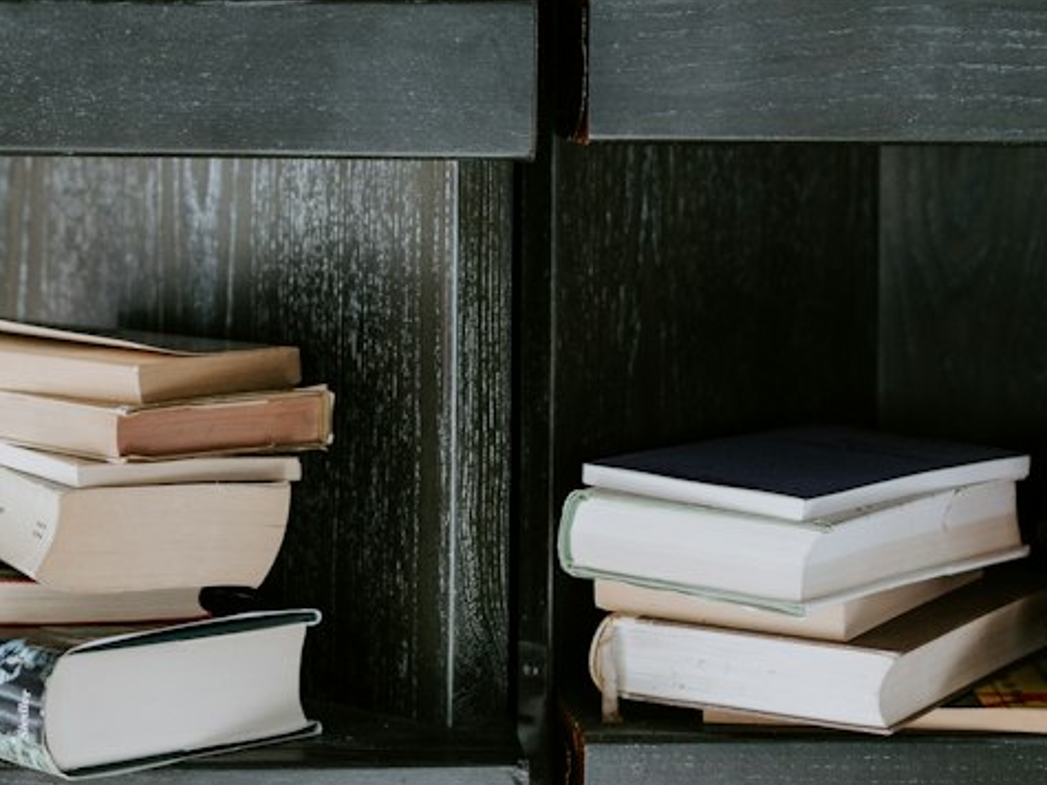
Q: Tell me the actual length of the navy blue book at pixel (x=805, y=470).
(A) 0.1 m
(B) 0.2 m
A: B
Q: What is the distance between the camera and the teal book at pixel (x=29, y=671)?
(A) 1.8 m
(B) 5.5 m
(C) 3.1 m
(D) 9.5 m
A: A
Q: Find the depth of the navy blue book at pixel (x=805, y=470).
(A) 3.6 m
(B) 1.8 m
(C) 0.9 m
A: B
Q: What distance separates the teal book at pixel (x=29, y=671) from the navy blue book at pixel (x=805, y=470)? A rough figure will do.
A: 0.3 m
